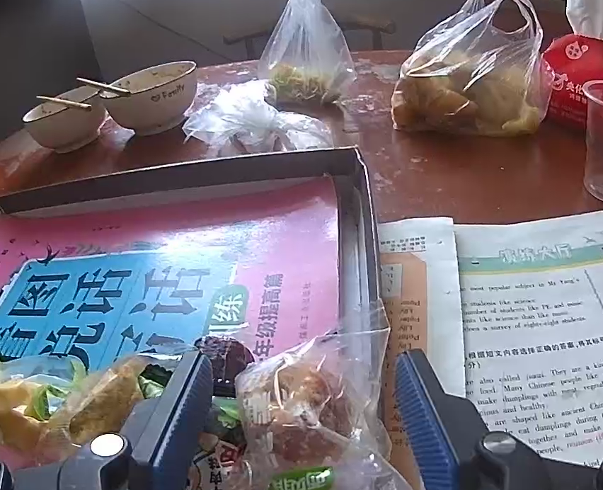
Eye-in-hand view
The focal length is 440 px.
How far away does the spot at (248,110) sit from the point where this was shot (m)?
About 0.329 m from the camera.
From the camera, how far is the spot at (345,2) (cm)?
I'd say 109.9 cm.
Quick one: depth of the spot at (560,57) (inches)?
12.3 in, roughly.
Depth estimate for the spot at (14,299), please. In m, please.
Approximately 0.242 m.
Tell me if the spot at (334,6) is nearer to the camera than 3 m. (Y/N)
Y
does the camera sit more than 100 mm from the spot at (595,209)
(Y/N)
Y
